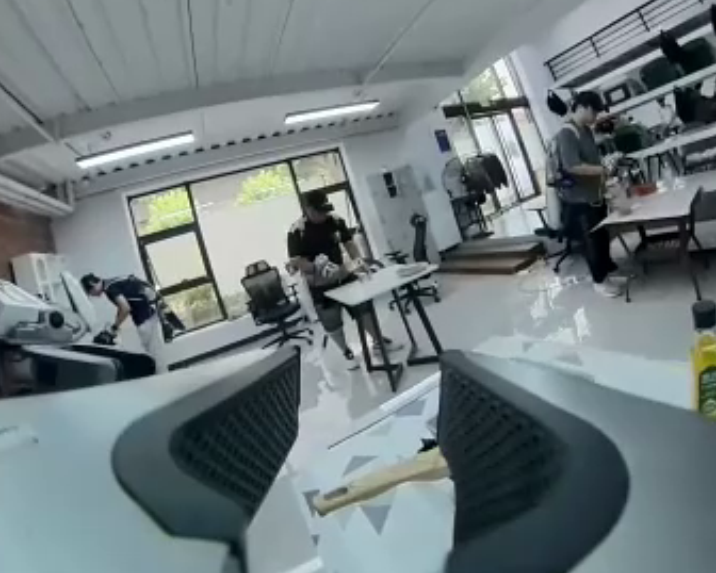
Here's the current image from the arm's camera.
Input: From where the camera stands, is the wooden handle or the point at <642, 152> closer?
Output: The wooden handle
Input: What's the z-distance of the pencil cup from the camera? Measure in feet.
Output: I don't see a pencil cup.
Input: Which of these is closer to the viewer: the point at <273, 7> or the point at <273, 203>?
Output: The point at <273, 7>
